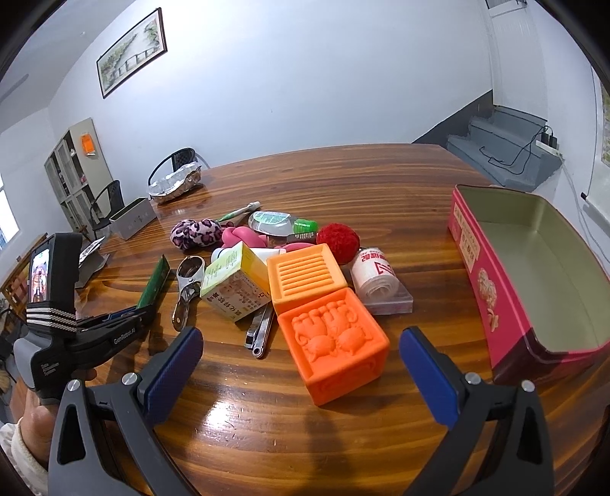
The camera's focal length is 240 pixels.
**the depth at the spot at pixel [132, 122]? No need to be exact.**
177cm

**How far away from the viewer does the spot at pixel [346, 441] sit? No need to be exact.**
12cm

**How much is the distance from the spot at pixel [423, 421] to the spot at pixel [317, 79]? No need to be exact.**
194cm

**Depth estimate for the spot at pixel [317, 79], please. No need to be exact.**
138cm

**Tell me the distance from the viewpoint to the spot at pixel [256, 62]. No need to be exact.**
133cm

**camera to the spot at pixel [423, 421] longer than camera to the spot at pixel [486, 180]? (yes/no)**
no

